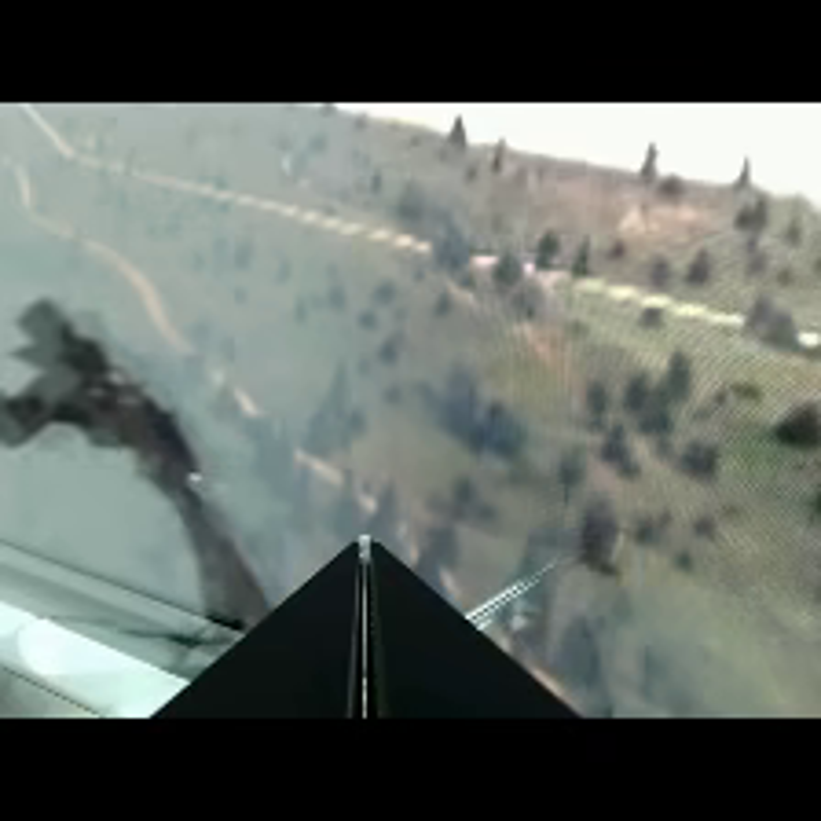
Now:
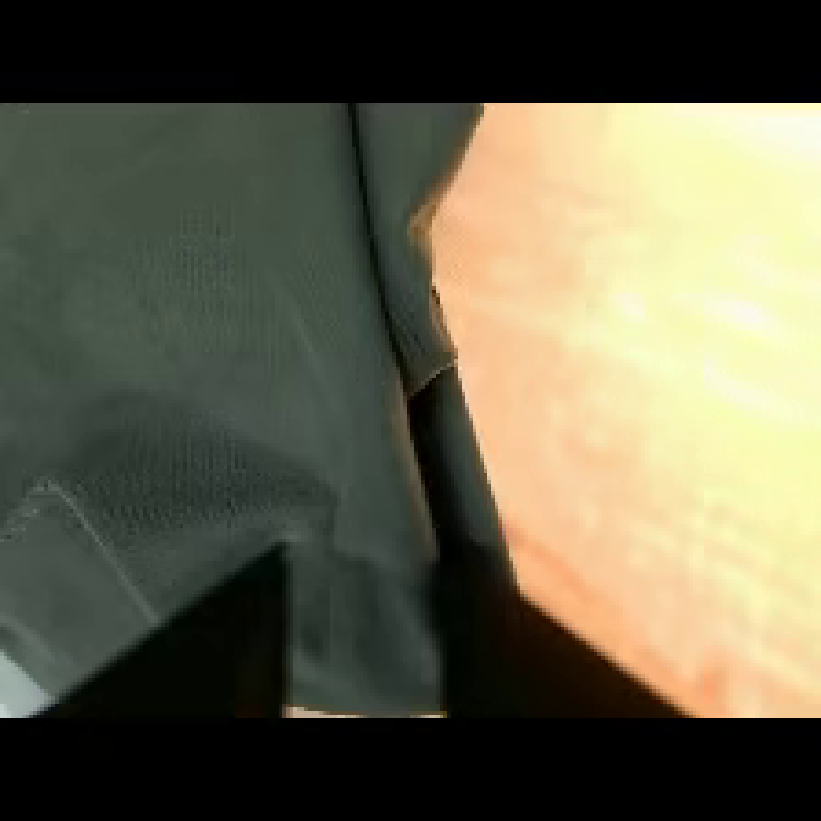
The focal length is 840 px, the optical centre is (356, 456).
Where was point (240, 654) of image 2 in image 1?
on the gripper
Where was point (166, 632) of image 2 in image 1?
on the gripper
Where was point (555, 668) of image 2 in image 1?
on the gripper
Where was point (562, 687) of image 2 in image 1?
on the gripper
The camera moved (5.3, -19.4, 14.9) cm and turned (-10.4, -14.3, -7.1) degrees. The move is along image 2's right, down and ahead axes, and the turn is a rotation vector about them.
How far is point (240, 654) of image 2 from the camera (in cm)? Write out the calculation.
Same point in image 1: it moves with the camera, so can't triangulate
Estimated depth ≈ 14.3 cm
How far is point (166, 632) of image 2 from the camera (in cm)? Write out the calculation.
Same point in image 1: it moves with the camera, so can't triangulate
Estimated depth ≈ 14.6 cm
